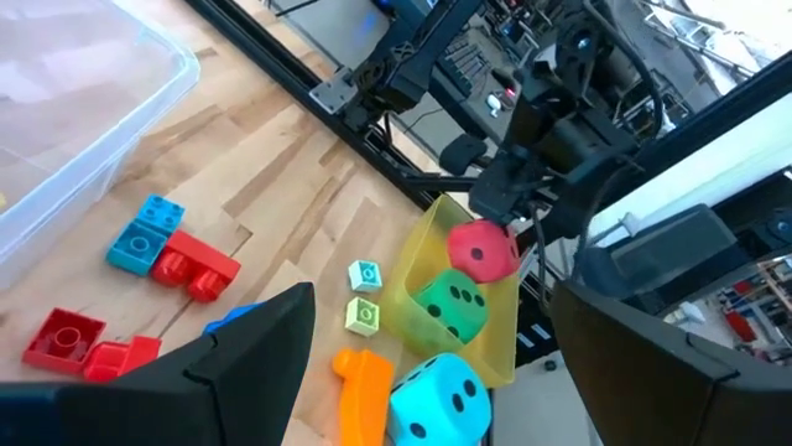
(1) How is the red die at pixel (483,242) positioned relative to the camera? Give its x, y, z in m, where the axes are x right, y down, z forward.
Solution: (0.110, 0.020, 0.527)
